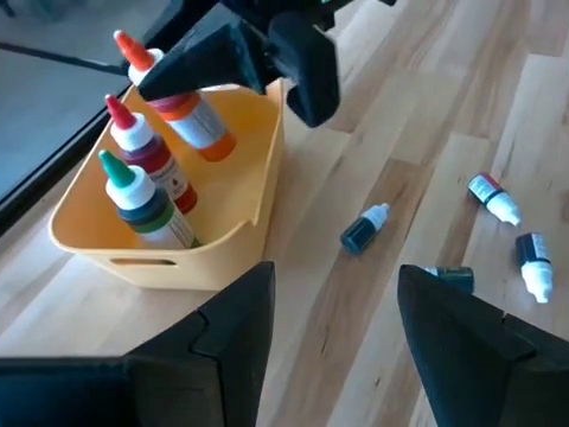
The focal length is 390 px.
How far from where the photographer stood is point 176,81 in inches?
9.84

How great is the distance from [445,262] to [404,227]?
0.142 ft

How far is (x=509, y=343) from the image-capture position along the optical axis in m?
0.062

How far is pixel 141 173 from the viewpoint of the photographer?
0.261m

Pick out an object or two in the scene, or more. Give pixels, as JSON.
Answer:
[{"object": "tray", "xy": [237, 225]}]

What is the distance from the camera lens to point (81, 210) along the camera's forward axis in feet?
0.973

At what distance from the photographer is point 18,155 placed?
206.8cm

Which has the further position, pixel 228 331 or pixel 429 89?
pixel 429 89

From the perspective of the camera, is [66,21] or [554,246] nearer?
[554,246]

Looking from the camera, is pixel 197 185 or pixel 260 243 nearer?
pixel 260 243

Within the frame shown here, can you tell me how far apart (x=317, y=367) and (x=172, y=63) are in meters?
0.216

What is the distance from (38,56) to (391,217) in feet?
10.603

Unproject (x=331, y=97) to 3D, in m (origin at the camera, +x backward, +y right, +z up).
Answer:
(-0.230, 0.028, 0.069)

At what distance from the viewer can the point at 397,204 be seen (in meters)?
0.321

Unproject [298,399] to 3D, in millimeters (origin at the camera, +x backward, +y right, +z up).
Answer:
(-246, 9, -120)

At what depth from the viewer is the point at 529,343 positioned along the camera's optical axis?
0.202ft

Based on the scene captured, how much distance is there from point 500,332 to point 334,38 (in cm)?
50.0

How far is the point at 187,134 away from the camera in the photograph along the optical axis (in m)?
0.303
